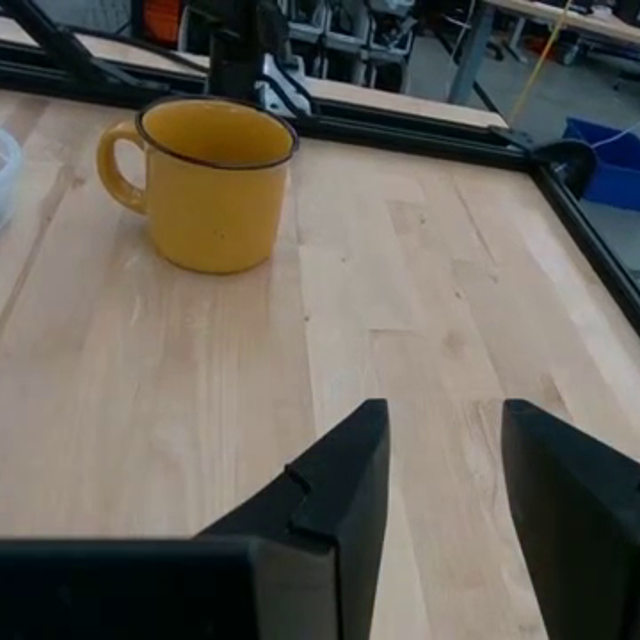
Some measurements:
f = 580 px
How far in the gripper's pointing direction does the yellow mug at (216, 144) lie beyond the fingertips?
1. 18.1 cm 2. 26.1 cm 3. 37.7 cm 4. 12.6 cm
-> 3
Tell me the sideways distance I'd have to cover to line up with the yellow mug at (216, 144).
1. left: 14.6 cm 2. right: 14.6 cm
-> 1
